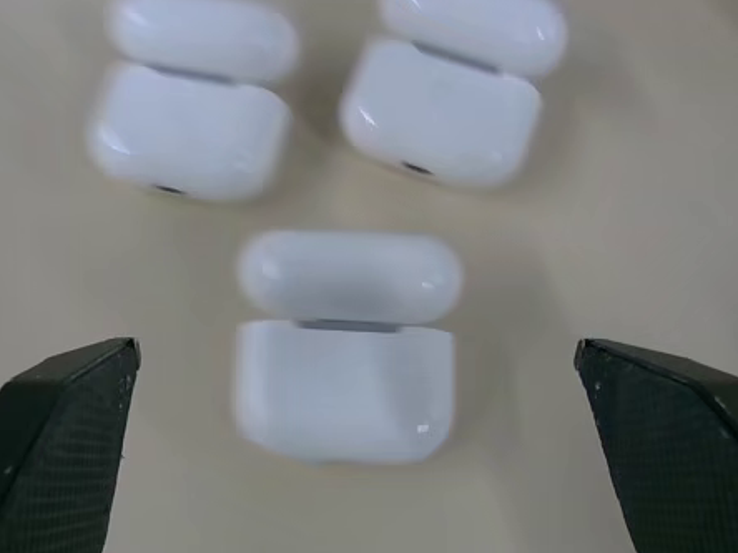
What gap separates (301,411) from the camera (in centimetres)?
12.9

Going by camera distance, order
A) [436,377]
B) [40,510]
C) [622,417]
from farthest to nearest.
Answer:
[436,377] → [622,417] → [40,510]

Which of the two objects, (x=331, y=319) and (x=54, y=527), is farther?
(x=331, y=319)

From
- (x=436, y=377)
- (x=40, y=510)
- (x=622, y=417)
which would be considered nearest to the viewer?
(x=40, y=510)

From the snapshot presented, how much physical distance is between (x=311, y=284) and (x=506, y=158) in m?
0.054

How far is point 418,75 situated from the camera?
0.519 ft

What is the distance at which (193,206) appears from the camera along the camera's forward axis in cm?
15.4

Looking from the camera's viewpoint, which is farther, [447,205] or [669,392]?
[447,205]

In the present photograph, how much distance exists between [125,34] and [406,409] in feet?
0.366

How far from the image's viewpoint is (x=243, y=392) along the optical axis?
13.1cm

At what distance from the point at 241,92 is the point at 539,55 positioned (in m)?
0.071

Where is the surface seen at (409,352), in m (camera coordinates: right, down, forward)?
(0.008, 0.016, 0.135)

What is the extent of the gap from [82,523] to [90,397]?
0.015m

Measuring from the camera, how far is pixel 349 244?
144 mm

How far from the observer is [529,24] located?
0.159 metres

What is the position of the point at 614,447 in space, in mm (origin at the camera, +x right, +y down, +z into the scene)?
(33, 23, 91)

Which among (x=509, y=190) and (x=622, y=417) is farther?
(x=509, y=190)

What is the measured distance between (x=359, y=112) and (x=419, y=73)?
0.060ft

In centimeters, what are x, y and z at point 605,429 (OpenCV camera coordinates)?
(3.3, 2.2, 9.3)

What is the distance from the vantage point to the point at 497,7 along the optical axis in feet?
0.525

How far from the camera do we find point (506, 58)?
0.525 feet

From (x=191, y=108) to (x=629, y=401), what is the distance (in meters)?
0.112

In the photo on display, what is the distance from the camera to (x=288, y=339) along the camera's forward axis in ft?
0.441
